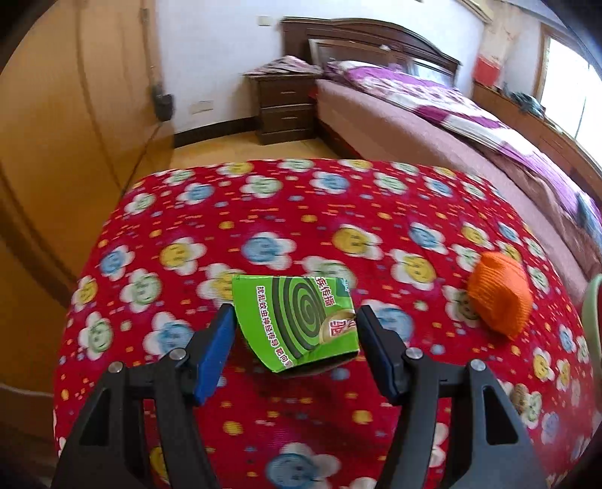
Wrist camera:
<question>which one closer to camera, the spot at (199, 296) or the spot at (301, 421)? Reply in plain English.</question>
<answer>The spot at (301, 421), it seems.</answer>
<question>i need the depth for the spot at (320, 383)
Reply in plain English.</question>
<answer>I'd estimate 11.6 cm.</answer>
<question>Estimate the camera's range to the spot at (178, 236). Reply in plain English.</question>
<answer>Its depth is about 18.8 cm.</answer>
